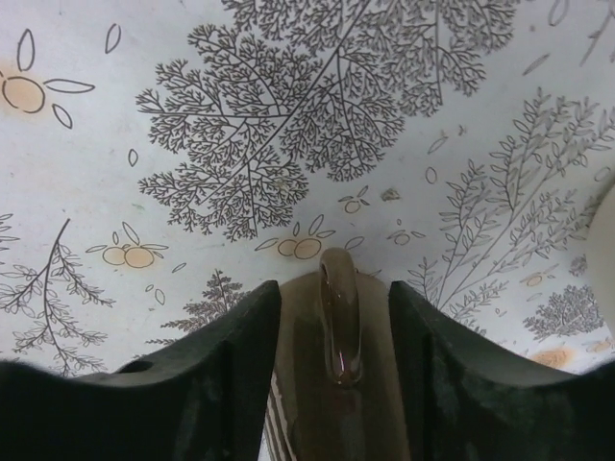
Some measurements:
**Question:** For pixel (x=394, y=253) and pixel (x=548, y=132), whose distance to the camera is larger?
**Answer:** Pixel (x=394, y=253).

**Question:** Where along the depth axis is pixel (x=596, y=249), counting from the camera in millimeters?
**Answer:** Roughly 158 millimetres.

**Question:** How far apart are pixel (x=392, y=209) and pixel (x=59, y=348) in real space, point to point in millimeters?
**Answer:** Around 147 millimetres, point to point.

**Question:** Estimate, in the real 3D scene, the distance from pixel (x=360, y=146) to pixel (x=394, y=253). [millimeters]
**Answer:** approx 54 millimetres

